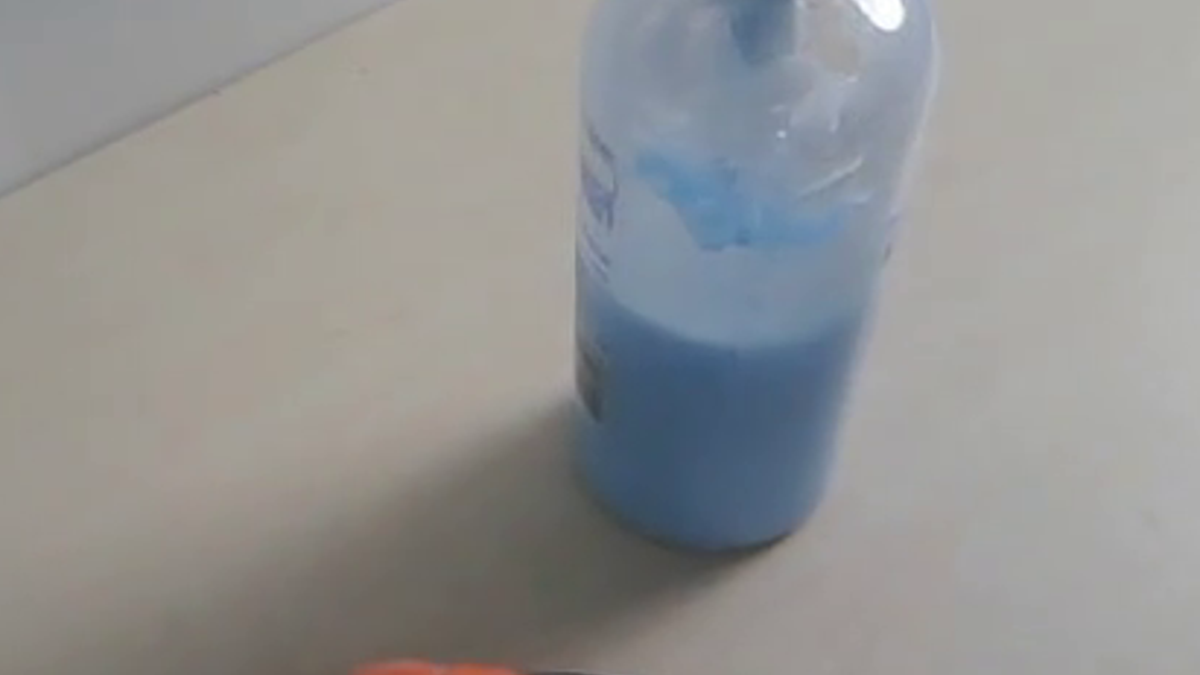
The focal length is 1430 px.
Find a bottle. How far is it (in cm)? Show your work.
Location: (754, 48)
Endpoints: (581, 111), (900, 197)
Span in the image = sqrt((900 - 581)^2 + (197 - 111)^2) = 330 px
Real span: about 8.2 cm
Distance = focal length * real span / span in the image = 1430 * 8.2 / 330 = 35.5 cm
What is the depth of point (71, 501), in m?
0.492
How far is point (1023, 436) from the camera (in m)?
0.482
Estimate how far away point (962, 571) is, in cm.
45.1
